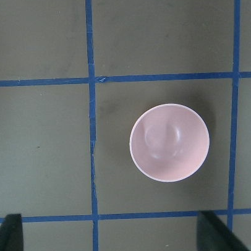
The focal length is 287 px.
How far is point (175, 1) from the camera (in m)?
0.45
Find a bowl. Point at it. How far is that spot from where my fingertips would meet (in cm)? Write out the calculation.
Where the fingertips would meet: pixel (107, 219), depth: about 16.0 cm
Bowl: pixel (169, 142), depth: about 47.5 cm
Forward = object depth - fingertip depth = 47.5 - 16.0 = 31.5 cm
Right of the fingertips: about 12.5 cm
Down from the fingertips: about -1.4 cm
Straight-line distance = sqrt(forward^2 + right^2 + down^2) = sqrt(31.5^2 + 12.5^2 + (-1.4)^2) = 33.9 cm
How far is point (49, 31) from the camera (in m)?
0.45
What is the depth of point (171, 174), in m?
0.44
